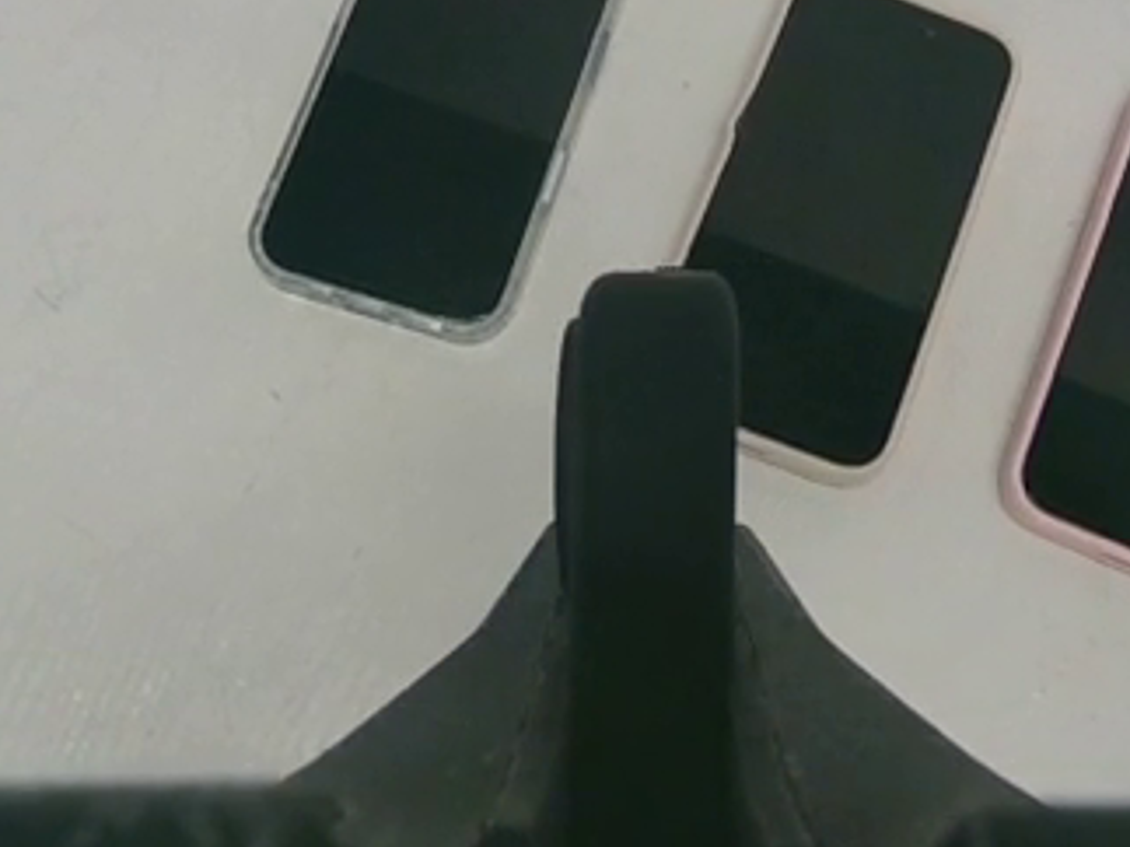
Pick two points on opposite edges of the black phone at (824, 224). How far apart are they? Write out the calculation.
True size ≈ 6.9 cm
Endpoints: (716, 189), (948, 266)
Size in pixels = √((948 - 716)² + (266 - 189)²) = 244 px
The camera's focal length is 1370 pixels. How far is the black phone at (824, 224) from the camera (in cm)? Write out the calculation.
Distance from the camera = focal length · true size / size in pixels = 1370 · 6.9 / 244 = 38.7 cm
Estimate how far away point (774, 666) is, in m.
0.100
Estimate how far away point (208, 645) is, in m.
0.346
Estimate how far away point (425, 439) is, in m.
0.367
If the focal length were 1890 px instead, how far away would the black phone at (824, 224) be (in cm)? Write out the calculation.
Distance from the camera = focal length · true size / size in pixels = 1890 · 6.9 / 244 = 53.4 cm
